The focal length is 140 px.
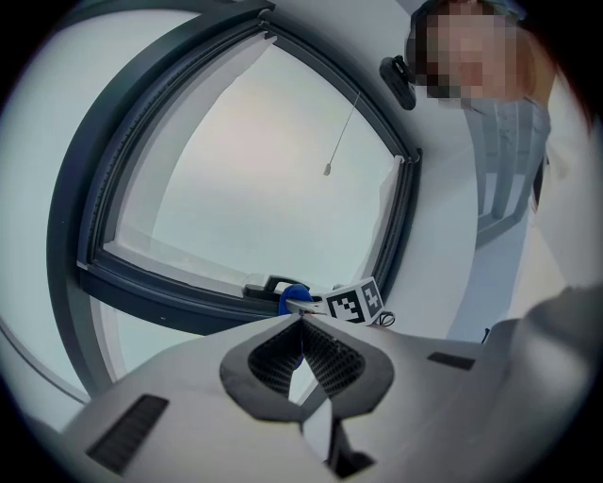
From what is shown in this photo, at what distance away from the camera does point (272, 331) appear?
81 millimetres

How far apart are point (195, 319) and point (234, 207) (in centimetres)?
25.2

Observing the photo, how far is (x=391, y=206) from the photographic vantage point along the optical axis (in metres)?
0.538

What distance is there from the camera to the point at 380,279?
0.496m

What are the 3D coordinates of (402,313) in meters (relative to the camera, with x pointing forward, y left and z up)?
(0.419, -0.368, -0.256)

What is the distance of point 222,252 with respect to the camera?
30.3 cm

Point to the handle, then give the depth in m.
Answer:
[271,284], 0.335 m

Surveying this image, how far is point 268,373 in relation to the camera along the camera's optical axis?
66 mm

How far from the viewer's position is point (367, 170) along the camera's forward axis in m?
0.476

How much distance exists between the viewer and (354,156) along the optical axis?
17.24 inches

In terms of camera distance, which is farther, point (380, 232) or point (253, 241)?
point (380, 232)

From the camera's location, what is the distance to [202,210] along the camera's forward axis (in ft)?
0.879

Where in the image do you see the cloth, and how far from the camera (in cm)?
(293, 294), 31.0 cm

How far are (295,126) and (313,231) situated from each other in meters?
0.301

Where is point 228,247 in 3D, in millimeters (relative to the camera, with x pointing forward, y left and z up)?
(308, 166, -11)

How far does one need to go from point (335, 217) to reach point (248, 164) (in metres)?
0.290

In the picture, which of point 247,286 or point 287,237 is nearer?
point 247,286

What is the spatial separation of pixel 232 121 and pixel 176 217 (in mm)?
254

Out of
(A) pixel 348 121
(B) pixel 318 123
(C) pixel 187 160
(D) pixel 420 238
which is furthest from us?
(D) pixel 420 238
